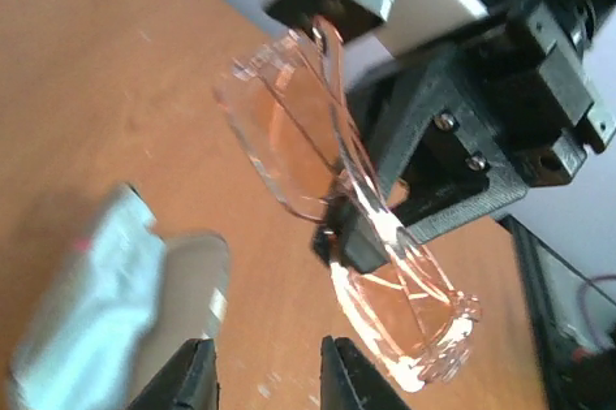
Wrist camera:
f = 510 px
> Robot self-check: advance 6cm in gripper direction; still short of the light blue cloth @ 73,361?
Yes
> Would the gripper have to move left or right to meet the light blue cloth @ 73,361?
Left
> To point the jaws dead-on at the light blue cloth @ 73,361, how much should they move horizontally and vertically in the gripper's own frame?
10.1cm left; 12.4cm down
